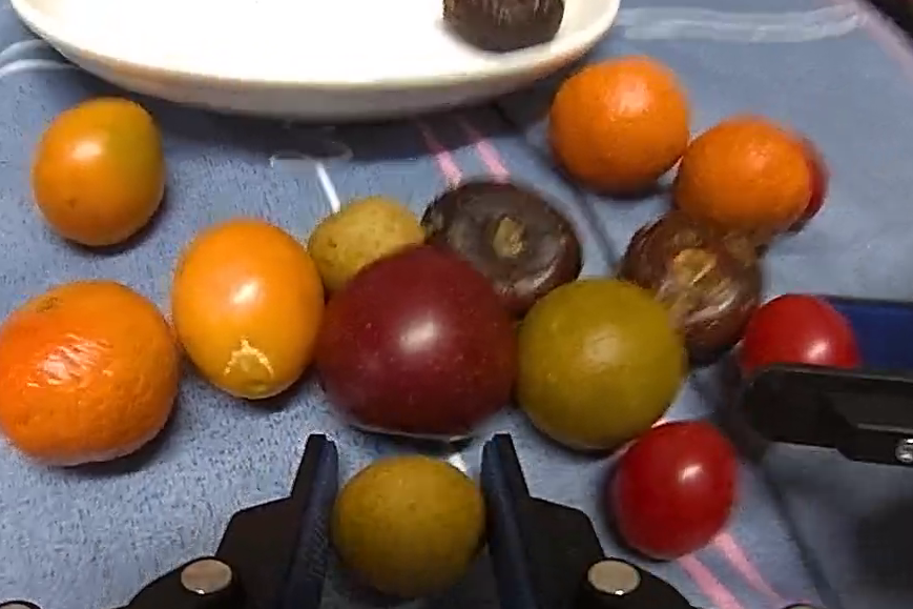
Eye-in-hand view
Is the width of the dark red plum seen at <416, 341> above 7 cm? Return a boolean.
False

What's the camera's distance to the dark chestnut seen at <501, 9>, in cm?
21 cm.

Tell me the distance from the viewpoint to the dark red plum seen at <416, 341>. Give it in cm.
12 cm.

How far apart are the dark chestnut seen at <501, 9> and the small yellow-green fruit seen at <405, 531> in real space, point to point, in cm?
18 cm.

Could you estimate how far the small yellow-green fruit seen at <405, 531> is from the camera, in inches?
4 in.

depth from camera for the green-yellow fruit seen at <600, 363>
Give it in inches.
5 in.

